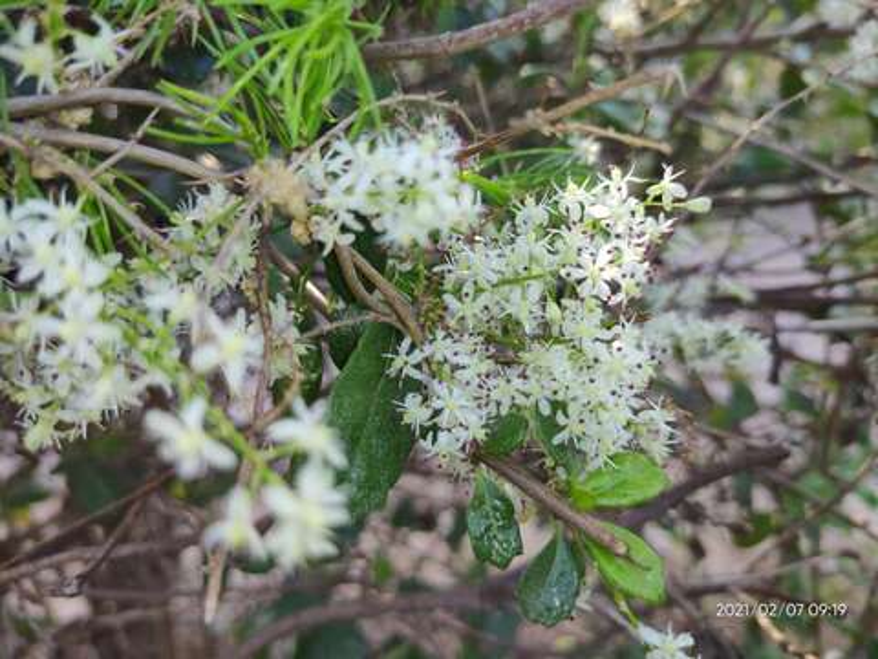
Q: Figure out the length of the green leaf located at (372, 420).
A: 3.6 cm.
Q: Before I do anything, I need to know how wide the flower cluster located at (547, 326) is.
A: 5.2 cm.
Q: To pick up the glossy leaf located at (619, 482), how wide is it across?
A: 1.0 cm.
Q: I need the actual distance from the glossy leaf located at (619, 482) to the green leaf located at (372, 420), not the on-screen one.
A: 4.9 cm.
